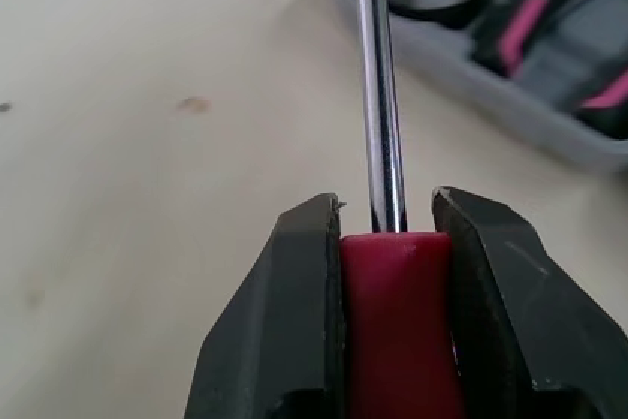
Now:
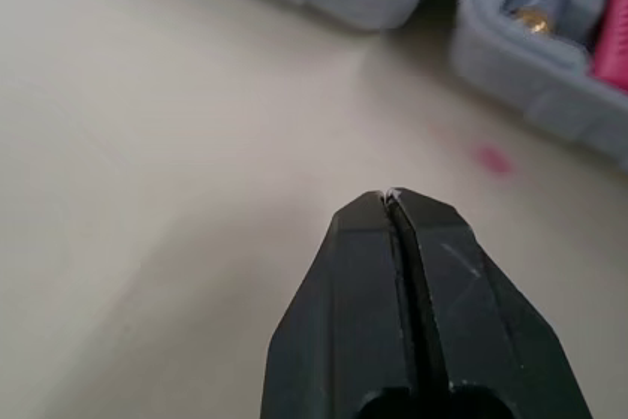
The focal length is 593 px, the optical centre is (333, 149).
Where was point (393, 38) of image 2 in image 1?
[621, 177]
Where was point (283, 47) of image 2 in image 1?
[517, 183]
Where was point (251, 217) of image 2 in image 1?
hidden
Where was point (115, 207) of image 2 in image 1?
hidden
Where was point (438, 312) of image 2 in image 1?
on the gripper
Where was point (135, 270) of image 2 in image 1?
hidden
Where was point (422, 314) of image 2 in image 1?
on the gripper
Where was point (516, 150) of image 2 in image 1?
out of view
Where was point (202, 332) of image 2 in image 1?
out of view
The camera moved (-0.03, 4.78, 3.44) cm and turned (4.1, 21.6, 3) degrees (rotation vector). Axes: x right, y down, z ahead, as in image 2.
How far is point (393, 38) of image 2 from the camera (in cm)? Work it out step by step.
Same point in image 1: (621, 177)
Lens distortion: small
Corrected for the turn = (621, 177) rotated by (-4.1, -21.6, -3) degrees = (380, 207)
Shift in y = 207 - 38 = 169 px
Pixels from centre = 207 - 149 = 58 px
Depth = (focal length · move down - pixels from centre · move ahead) / shift = (593 · 4.78 - 58 · 3.44) / 169 = (2834.54 - 199.52) / 169 = 2635.02 / 169 = 15.6 cm
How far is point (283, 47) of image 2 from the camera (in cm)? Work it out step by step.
Same point in image 1: (517, 183)
Lens distortion: small
Corrected for the turn = (517, 183) rotated by (-4.1, -21.6, -3) degrees = (291, 220)
Shift in y = 220 - 47 = 173 px
Pixels from centre = 220 - 149 = 71 px
Depth = (focal length · move down - pixels from centre · move ahead) / shift = (593 · 4.78 - 71 · 3.44) / 173 = (2834.54 - 244.24) / 173 = 2590.3 / 173 = 15.0 cm
